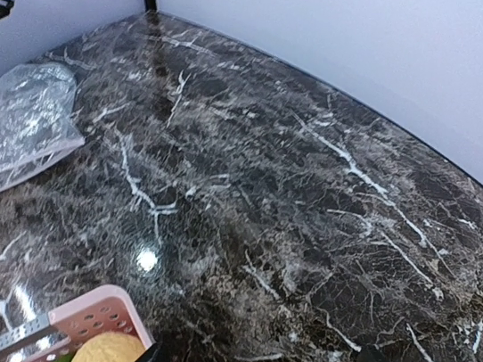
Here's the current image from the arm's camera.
To move the basket at pixel (75, 324) toward the middle of the image, do I slide it right or left?
right
For a grab at the centre of this view, which way should the robot correct to get the basket at pixel (75, 324), right or left?
left
